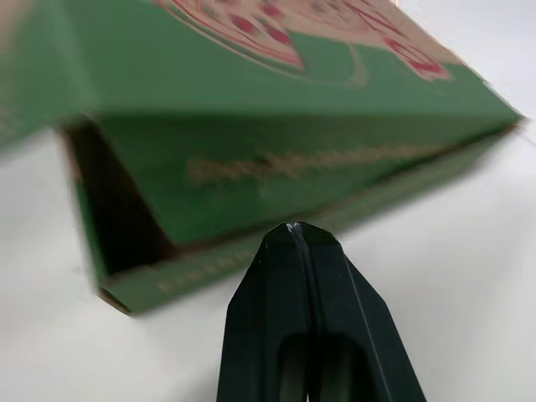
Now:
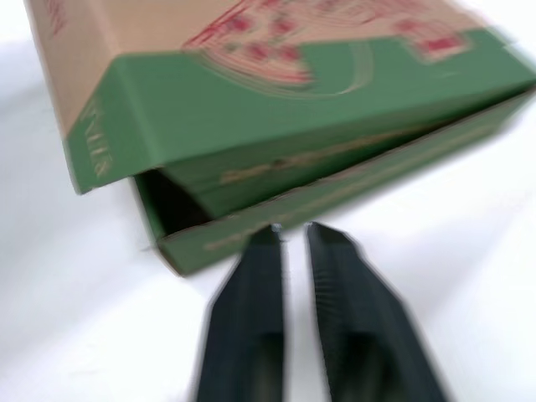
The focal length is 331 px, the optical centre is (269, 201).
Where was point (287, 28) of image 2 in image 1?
moved
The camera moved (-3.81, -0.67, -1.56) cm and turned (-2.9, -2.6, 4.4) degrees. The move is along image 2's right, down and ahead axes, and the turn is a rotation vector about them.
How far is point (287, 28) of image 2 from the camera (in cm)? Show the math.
In image 1: it moved, so can't triangulate
Estimated depth ≈ 13.3 cm
